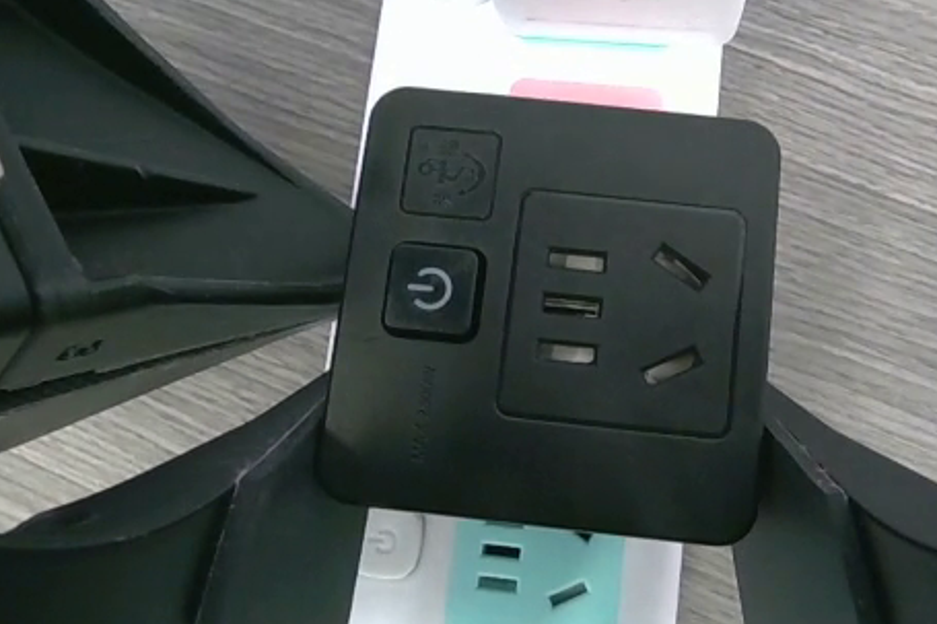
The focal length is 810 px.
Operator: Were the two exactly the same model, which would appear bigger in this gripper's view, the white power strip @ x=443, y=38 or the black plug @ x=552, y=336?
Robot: the black plug
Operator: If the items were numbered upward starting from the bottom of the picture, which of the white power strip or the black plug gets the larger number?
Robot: the white power strip
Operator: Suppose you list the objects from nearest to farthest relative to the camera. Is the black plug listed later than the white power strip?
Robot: no
